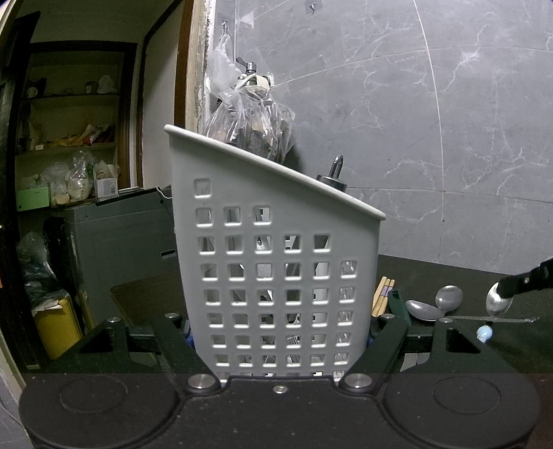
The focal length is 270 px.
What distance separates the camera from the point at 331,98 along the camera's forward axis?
0.583 metres

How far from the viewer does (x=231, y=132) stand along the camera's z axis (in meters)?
0.498

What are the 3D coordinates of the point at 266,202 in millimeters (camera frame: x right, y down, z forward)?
(-3, -7, 88)

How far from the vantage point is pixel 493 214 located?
372 millimetres

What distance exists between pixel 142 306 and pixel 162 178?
1.202 metres

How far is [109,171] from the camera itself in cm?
154.8

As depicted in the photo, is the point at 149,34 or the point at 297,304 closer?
the point at 297,304

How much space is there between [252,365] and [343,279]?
53 millimetres

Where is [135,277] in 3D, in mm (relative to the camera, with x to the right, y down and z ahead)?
(-590, 212, 991)

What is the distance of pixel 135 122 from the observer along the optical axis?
1587 millimetres

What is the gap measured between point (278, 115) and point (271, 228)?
1.745ft

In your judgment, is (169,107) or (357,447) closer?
(357,447)

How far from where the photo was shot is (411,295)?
0.332m

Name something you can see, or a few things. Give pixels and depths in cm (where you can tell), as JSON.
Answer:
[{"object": "grey marble wall", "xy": [438, 118], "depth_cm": 42.1}, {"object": "clear plastic bag", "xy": [249, 122]}, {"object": "dark knobbed lid", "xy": [333, 179]}, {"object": "white perforated utensil holder", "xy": [277, 265], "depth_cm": 9.2}]

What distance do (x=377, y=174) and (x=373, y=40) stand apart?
32.1 centimetres

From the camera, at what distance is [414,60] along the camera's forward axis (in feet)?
1.390

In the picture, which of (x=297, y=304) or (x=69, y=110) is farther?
(x=69, y=110)

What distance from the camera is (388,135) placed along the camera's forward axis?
0.503 metres
